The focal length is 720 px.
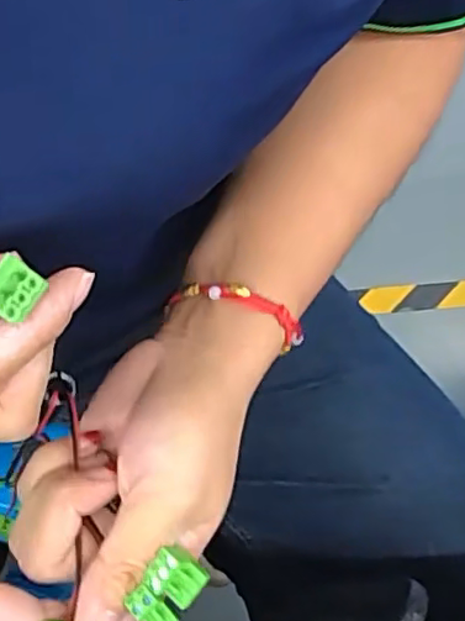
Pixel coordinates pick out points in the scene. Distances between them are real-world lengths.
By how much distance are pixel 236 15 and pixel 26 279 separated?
10.7 cm

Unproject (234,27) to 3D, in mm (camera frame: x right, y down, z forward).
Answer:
(-1, -87, 237)

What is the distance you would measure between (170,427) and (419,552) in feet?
0.845

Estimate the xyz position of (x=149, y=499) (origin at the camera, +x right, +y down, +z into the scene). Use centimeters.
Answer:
(-3.0, 6.9, 25.4)

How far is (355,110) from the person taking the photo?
36.0 cm

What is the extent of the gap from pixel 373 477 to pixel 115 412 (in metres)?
0.225

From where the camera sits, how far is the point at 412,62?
37.4 centimetres

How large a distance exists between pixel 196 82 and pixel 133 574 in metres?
0.172

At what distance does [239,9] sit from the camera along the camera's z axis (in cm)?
23.3

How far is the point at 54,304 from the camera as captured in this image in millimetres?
216

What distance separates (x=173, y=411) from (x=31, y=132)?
11.2 cm

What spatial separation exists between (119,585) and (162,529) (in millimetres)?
26

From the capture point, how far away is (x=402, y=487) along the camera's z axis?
1.529 ft

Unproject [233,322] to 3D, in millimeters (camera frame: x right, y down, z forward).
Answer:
(-1, 6, 308)

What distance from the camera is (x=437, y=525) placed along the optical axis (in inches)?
18.20

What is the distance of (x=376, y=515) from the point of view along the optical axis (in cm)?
45.9

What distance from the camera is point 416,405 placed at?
0.497 metres

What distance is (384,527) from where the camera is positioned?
0.458m
